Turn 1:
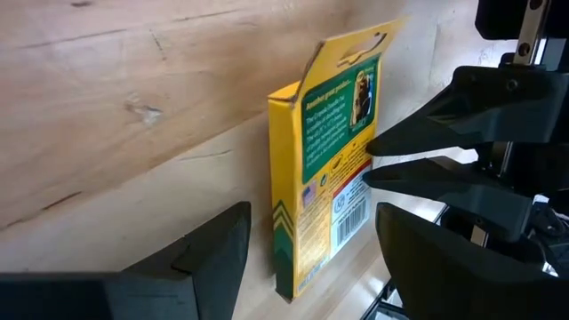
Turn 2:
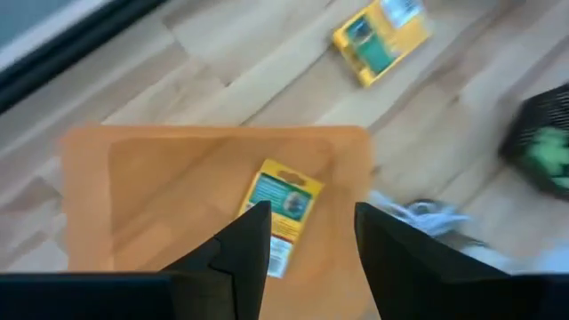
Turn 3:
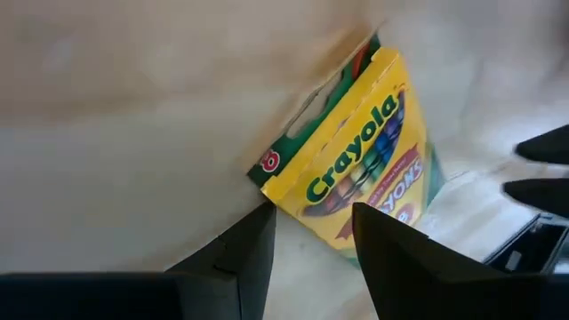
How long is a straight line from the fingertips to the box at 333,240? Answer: Around 2.0 cm
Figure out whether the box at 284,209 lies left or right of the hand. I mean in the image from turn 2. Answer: Left
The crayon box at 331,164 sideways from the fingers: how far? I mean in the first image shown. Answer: Right by 0.8 cm
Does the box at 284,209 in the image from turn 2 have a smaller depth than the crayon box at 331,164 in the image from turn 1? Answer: No
